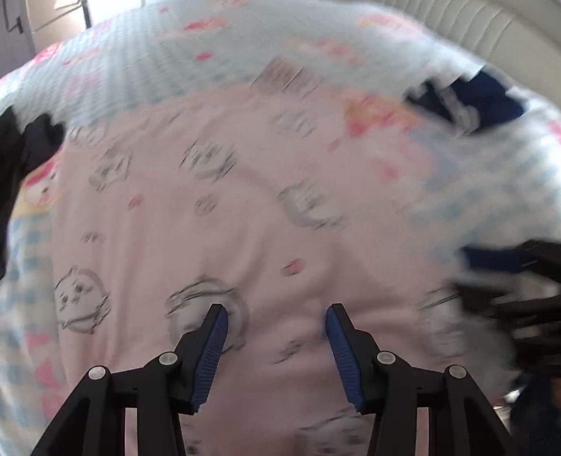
Report the depth value at the garment at x=207, y=236. (Unit: metres) Number only.
0.146
Which object lies further away from the lens, point x=466, y=312 or point x=354, y=193?
point x=354, y=193
Is point x=100, y=63 nearer to the point the photo was taken from than point x=323, y=171?
No
Does point x=363, y=175 sit beyond the 0.5 metres mark from the camera?
No
What's the camera depth reading for point x=442, y=300? (Unit: metres) Number only.
0.132
What distance separates point x=202, y=249 from the camera? (Unit: metres) Number only.
0.141
